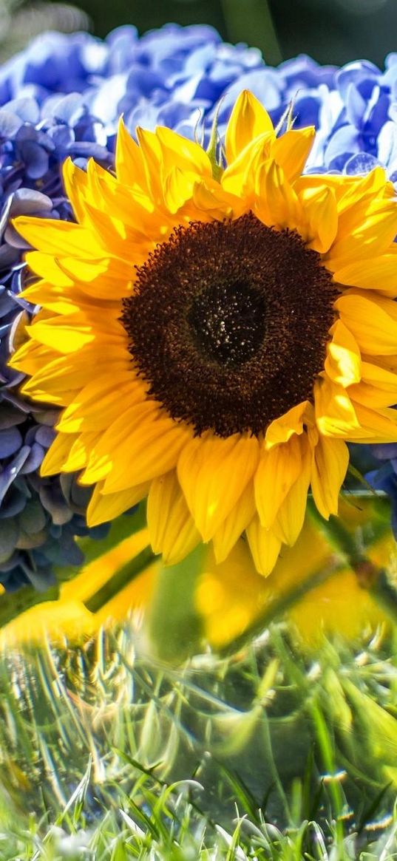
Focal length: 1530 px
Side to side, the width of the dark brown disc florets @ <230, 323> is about 7.6 cm.
